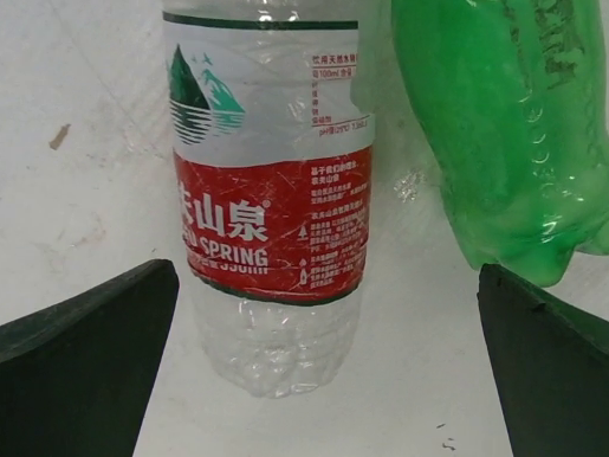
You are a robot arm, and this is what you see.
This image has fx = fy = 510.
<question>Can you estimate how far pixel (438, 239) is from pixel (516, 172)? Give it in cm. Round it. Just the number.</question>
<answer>7</answer>
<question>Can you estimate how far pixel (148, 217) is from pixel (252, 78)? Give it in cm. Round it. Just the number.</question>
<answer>10</answer>
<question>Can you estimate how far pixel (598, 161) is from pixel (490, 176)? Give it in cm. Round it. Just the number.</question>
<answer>3</answer>
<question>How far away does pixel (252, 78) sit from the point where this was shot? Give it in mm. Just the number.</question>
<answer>132</answer>
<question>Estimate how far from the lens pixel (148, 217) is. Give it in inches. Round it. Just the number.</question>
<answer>8</answer>
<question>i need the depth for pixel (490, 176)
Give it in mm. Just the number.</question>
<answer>159</answer>
